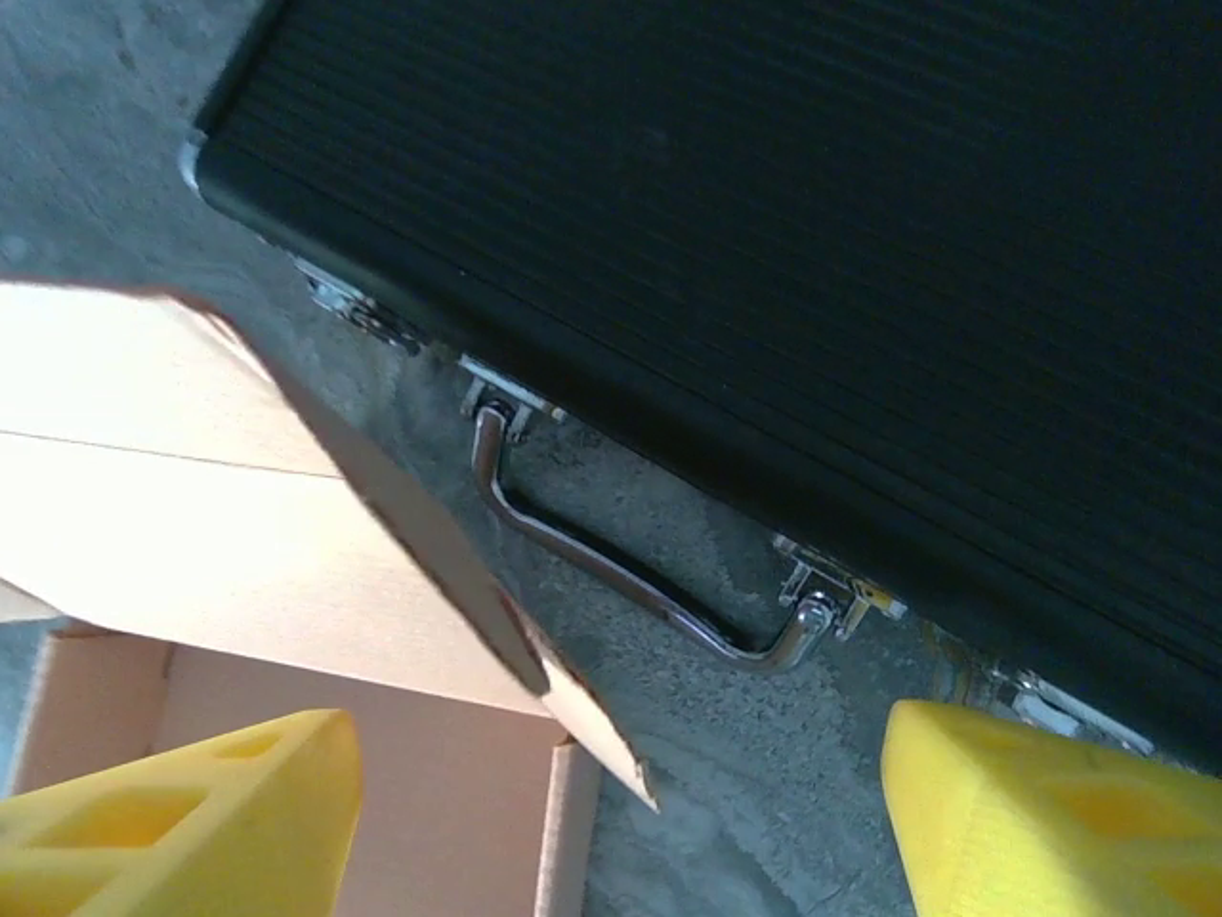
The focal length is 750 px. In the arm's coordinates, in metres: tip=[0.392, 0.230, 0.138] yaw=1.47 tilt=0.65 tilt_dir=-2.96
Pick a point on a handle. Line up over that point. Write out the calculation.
Handle: at (659, 597)
Going straight down, the gripper lands at: (708, 660)
Offset right in the image ~ -0.012 m
Offset up in the image ~ 0.017 m
Image right, in the arm's axes = (cos(yaw), sin(yaw)) = (cos(1.47), sin(1.47)) = (0.101, 0.995)
Image up, in the arm's axes = (-sin(yaw), cos(yaw)) = (-0.995, 0.101)
Move = offset right * image right + offset up * image up = -0.012 * (0.101, 0.995) + 0.017 * (-0.995, 0.101) = (-0.018, -0.010) m
Target = tip + move = (0.392, 0.230) + (-0.018, -0.010) = (0.374, 0.220) m
Distance to move = sqrt((-0.018)**2 + (-0.010)**2) = 0.021 m
Lined up already (within 0.02 m)? 0.021 >= 0.02, so no
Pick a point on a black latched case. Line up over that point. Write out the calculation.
Black latched case: at (871, 262)
Going straight down, the gripper lands at: (708, 660)
Offset right in the image ~ 0.042 m
Offset up in the image ~ 0.082 m
Image right, in the arm's axes = (cos(yaw), sin(yaw)) = (cos(1.47), sin(1.47)) = (0.101, 0.995)
Image up, in the arm's axes = (-sin(yaw), cos(yaw)) = (-0.995, 0.101)
Move = offset right * image right + offset up * image up = 0.042 * (0.101, 0.995) + 0.082 * (-0.995, 0.101) = (-0.077, 0.050) m
Target = tip + move = (0.392, 0.230) + (-0.077, 0.050) = (0.315, 0.280) m
Distance to move = sqrt((-0.077)**2 + 0.050**2) = 0.092 m
Lined up already (within 0.02 m)? 0.092 >= 0.02, so no
